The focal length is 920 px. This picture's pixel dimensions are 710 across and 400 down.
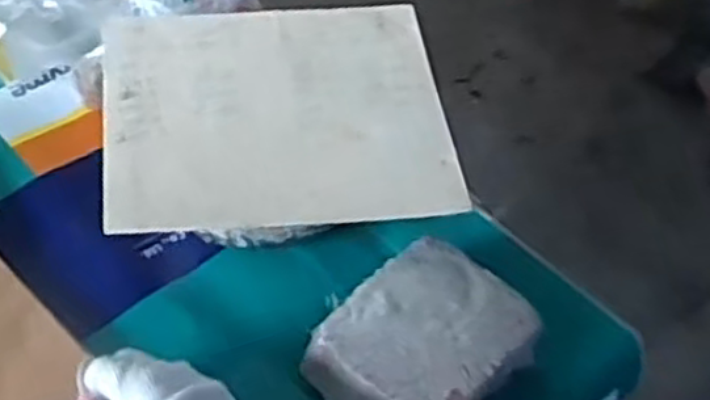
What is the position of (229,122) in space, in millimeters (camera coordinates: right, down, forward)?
(-103, -63, 750)

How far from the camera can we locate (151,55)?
78.0 cm

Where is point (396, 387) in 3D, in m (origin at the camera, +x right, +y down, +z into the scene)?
(0.029, 0.130, 0.637)

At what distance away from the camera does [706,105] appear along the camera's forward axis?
1.876m

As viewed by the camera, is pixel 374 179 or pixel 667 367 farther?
pixel 667 367

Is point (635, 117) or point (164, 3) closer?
point (164, 3)

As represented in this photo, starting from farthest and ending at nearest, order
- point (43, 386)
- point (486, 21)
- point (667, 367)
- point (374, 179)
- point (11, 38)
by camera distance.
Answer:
point (486, 21), point (667, 367), point (11, 38), point (374, 179), point (43, 386)

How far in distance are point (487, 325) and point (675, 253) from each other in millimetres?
1170

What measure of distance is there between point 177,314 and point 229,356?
54 millimetres

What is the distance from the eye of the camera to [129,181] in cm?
69.8

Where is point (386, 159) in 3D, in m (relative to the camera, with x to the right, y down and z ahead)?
(0.025, -0.033, 0.750)

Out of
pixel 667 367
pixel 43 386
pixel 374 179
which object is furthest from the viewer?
pixel 667 367

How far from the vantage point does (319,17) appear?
2.777 feet

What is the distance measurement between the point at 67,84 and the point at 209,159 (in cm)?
20.2

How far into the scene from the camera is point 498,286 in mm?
725

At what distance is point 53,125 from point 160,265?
180 millimetres

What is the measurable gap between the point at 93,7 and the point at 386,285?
15.57 inches

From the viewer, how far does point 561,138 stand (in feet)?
6.051

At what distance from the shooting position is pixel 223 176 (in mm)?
715

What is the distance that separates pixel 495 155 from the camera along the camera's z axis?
6.318ft

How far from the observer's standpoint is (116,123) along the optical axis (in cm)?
73.5

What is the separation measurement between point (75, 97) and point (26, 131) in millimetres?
54

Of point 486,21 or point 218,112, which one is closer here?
point 218,112
